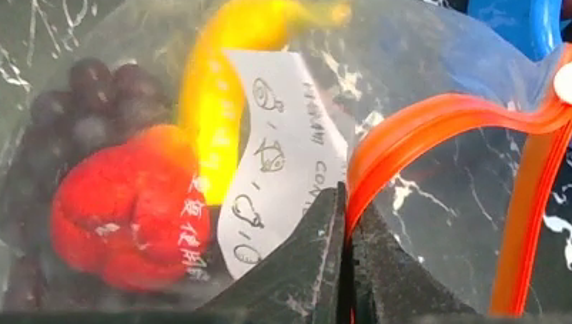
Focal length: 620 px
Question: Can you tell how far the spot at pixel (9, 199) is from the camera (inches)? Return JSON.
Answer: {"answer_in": 12.8}

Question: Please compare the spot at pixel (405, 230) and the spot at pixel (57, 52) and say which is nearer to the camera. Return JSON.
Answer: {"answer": "spot at pixel (57, 52)"}

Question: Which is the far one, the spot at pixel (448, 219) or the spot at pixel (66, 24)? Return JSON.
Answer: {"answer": "spot at pixel (448, 219)"}

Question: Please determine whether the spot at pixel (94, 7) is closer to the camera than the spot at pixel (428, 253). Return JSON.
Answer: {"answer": true}

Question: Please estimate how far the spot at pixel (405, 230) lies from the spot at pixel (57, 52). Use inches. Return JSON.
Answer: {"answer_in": 9.4}

